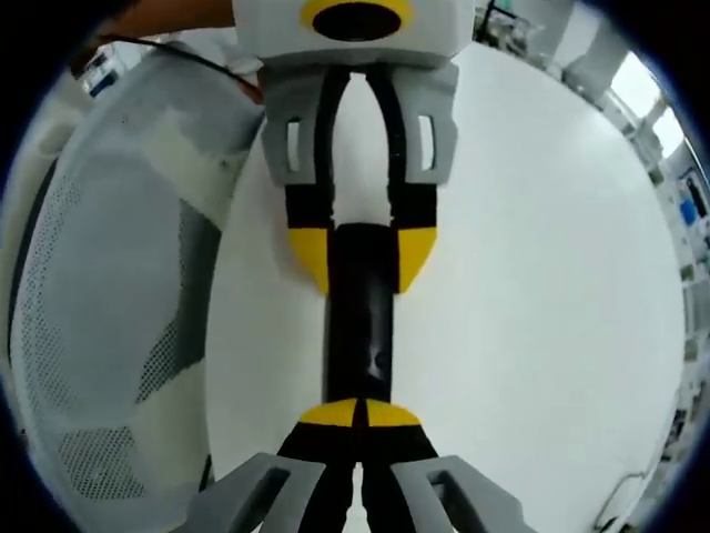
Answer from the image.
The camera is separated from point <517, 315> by 5.7 inches.
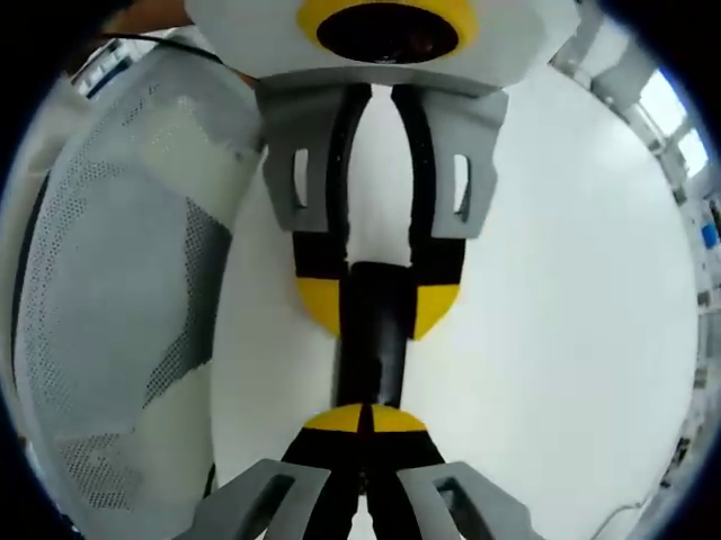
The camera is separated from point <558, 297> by 5.6 inches.
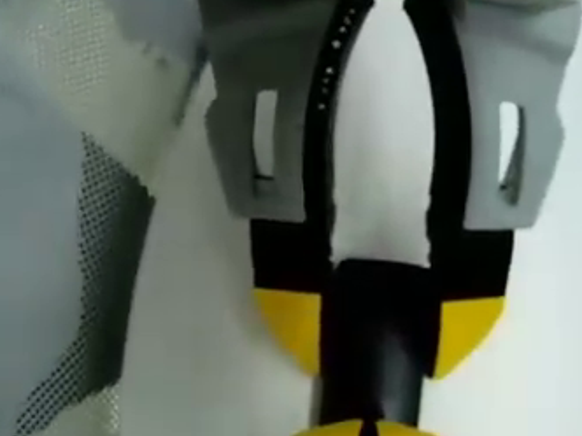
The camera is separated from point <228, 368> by 5.7 inches.
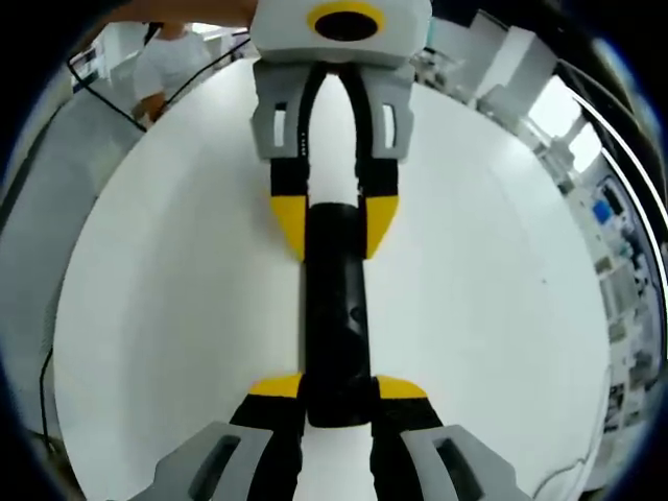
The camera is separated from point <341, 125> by 9.6 inches.
